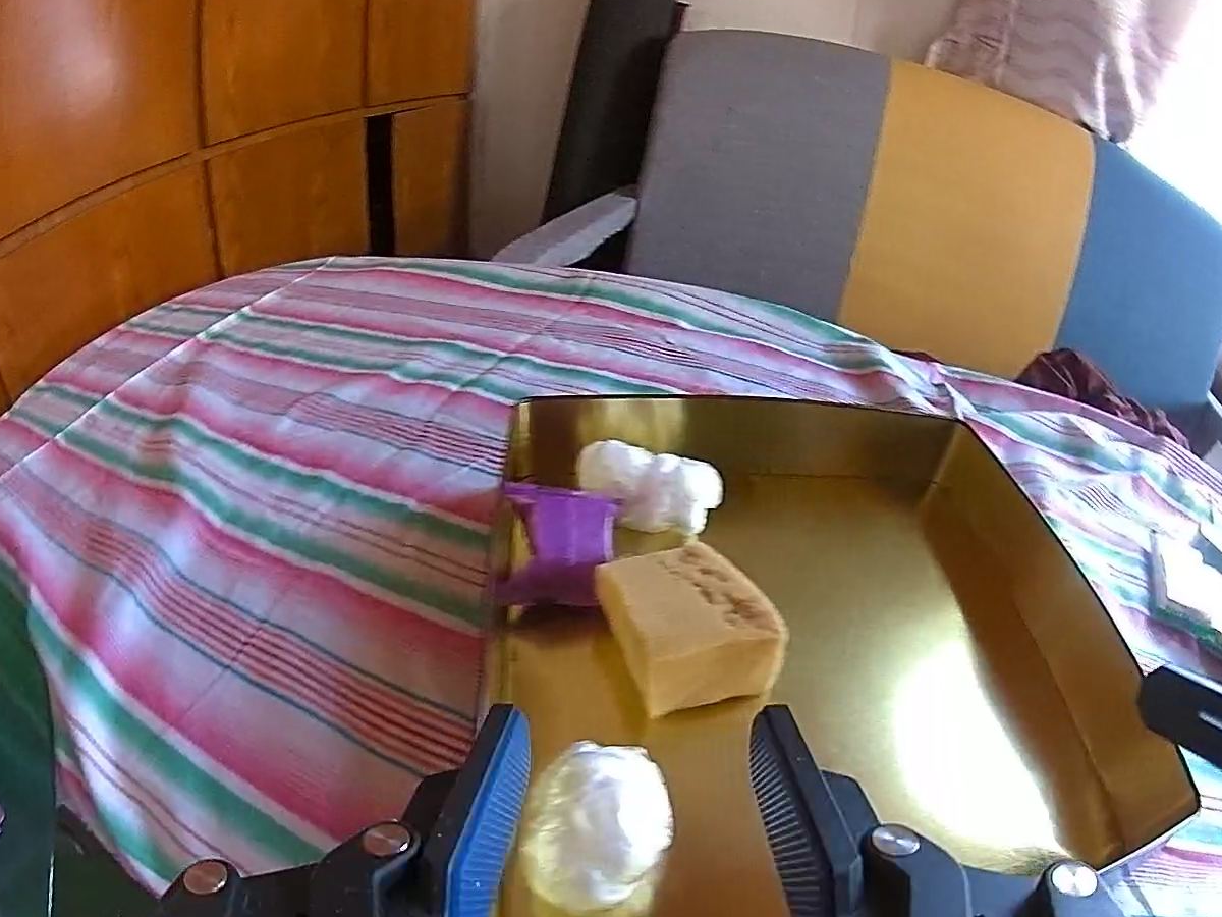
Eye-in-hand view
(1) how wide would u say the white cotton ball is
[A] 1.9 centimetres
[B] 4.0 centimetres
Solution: [B] 4.0 centimetres
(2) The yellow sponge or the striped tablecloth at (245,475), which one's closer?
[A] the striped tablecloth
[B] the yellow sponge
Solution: [B] the yellow sponge
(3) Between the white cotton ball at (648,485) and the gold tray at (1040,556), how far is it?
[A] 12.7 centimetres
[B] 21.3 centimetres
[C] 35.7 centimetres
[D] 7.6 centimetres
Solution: [B] 21.3 centimetres
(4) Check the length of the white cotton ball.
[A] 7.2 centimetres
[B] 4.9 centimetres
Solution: [A] 7.2 centimetres
